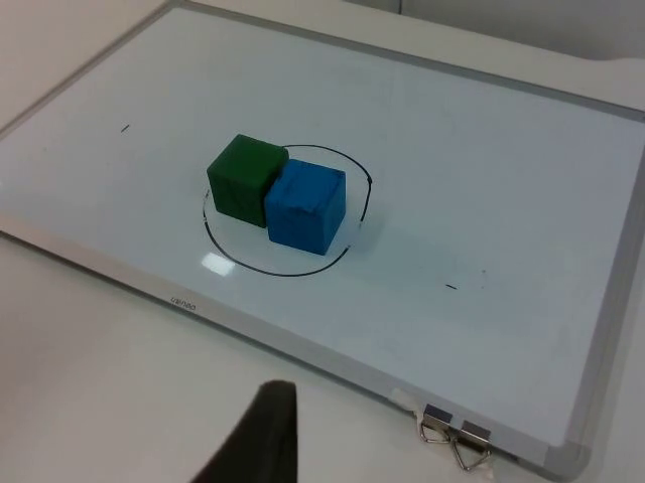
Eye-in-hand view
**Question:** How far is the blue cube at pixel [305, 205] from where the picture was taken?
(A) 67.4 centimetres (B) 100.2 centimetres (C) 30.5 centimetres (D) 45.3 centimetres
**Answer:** D

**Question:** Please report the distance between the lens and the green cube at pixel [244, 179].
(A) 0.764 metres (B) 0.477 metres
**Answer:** B

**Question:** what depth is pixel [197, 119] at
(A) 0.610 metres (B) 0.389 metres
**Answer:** A

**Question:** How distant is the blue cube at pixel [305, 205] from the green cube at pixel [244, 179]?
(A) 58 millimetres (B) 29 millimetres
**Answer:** A

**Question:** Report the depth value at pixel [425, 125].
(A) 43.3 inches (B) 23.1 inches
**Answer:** B

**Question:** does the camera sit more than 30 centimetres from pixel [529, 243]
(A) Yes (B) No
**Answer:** A

